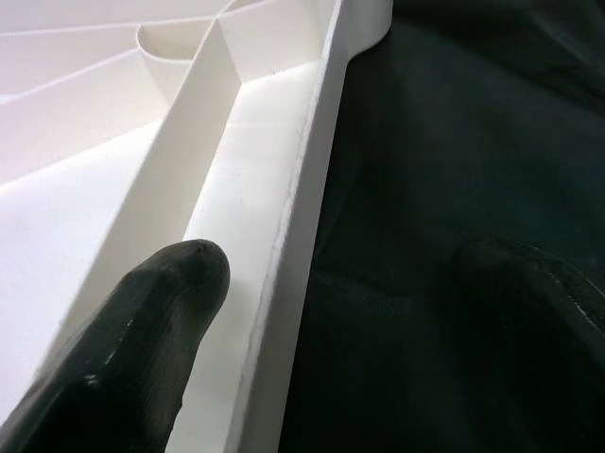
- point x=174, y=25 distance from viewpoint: 17.8 cm
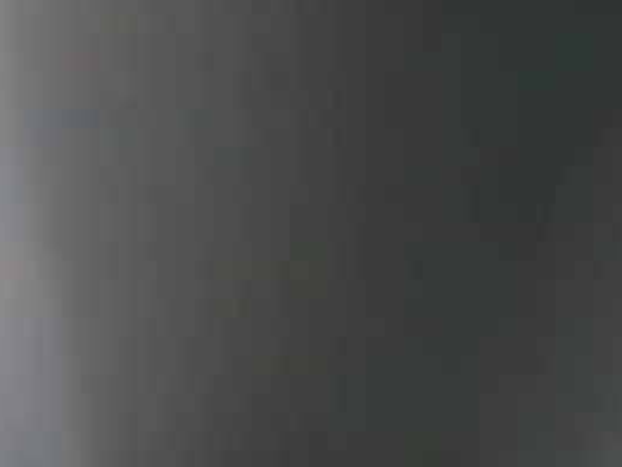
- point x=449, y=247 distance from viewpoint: 5.9 cm
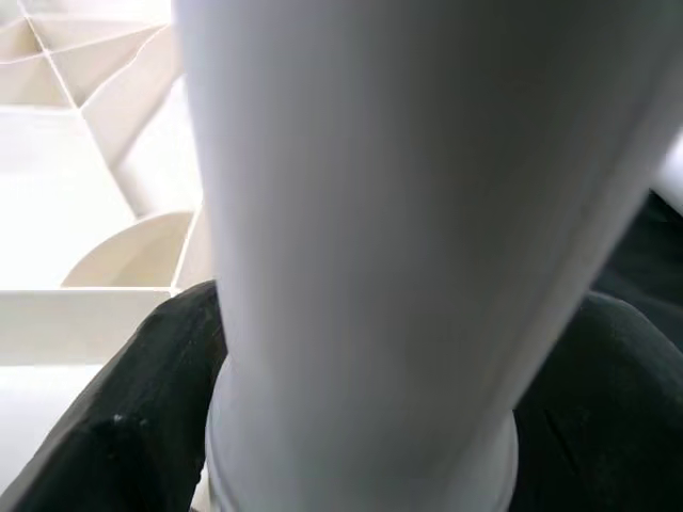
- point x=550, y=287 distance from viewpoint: 6.0 cm
